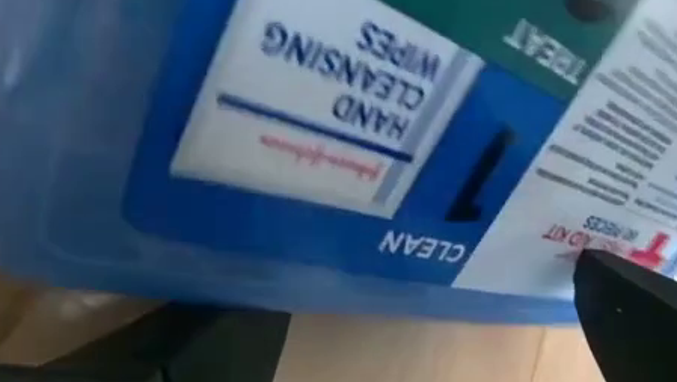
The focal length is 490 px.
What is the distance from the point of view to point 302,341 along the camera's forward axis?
0.329 ft

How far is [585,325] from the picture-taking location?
95 mm

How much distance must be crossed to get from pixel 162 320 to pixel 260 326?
20 mm

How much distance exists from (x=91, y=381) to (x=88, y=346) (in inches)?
0.80

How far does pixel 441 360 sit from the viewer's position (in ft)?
0.390

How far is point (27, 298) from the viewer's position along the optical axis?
0.077m

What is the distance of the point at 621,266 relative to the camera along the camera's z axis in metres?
0.088

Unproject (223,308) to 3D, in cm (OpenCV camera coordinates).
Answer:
(-1.7, 1.8, 7.7)

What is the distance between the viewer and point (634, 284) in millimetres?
79

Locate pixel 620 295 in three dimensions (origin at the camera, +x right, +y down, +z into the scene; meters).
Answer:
(0.051, 0.019, 0.083)

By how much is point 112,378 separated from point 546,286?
0.087m

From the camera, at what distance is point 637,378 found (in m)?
0.079

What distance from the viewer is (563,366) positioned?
14.4 centimetres

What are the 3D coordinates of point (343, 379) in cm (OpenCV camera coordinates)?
(0.1, 4.0, 10.4)

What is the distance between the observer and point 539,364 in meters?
0.139
